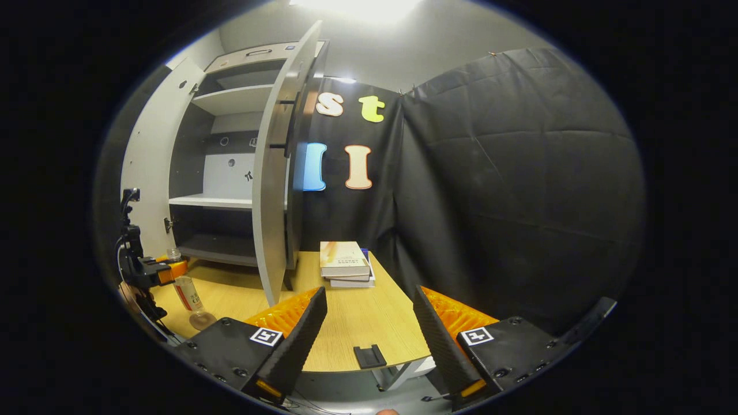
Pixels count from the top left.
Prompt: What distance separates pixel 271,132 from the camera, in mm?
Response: 257

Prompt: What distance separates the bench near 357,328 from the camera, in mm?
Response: 423

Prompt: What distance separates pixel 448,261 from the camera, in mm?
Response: 816

